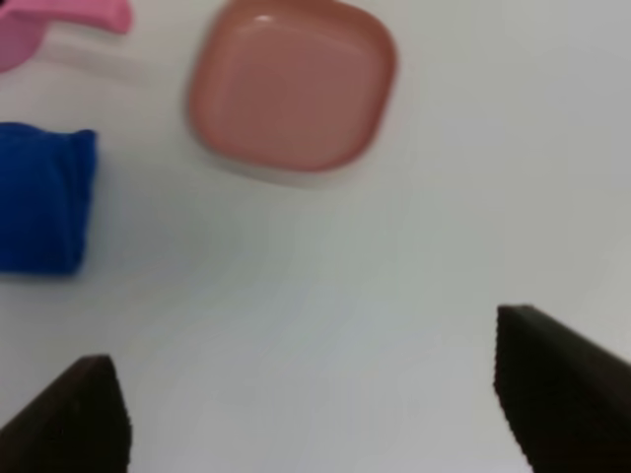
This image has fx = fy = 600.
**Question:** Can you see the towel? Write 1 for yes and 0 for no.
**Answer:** 1

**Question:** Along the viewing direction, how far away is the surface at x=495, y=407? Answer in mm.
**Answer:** 374 mm

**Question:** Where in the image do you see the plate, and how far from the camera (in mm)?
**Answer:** x=293, y=89, 438 mm

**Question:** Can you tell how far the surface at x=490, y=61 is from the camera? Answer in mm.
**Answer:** 459 mm

